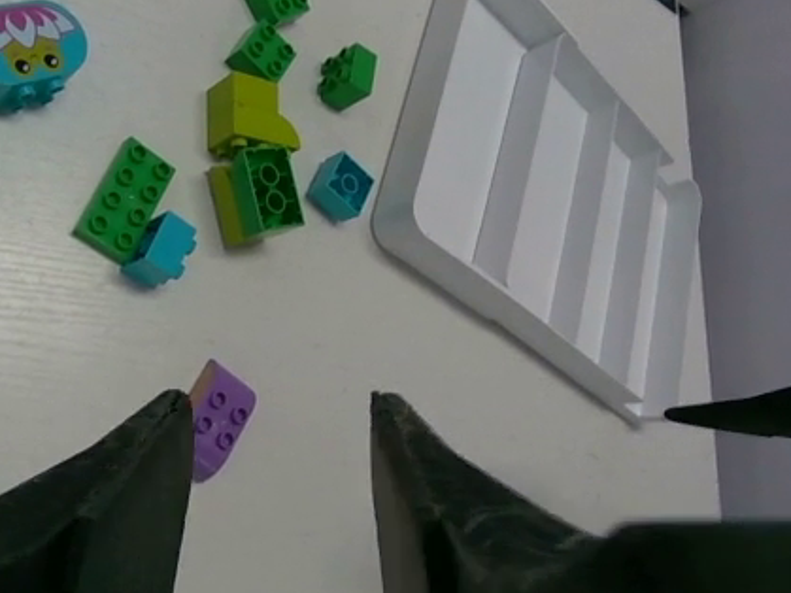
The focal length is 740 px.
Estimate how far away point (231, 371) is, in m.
0.44
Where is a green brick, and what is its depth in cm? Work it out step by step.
Position in the image: (265, 53)
Edge pixels: (242, 38), (279, 76)
Size in pixels = sqrt((279 - 242)^2 + (76 - 38)^2) = 53 px
Actual size: about 3.1 cm
Distance = focal length * actual size / size in pixels = 740 * 3.1 / 53 = 43.3 cm
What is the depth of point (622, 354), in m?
0.66
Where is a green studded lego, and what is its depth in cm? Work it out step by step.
Position in the image: (348, 72)
Edge pixels: (319, 96), (376, 58)
Size in pixels = sqrt((376 - 319)^2 + (96 - 58)^2) = 69 px
Actual size: about 4.5 cm
Distance = focal length * actual size / size in pixels = 740 * 4.5 / 69 = 48.3 cm
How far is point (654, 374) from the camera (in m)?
0.70
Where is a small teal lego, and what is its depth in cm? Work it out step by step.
Position in the image: (340, 189)
Edge pixels: (319, 167), (361, 209)
Size in pixels = sqrt((361 - 319)^2 + (209 - 167)^2) = 59 px
Actual size: about 3.9 cm
Distance = focal length * actual size / size in pixels = 740 * 3.9 / 59 = 48.9 cm
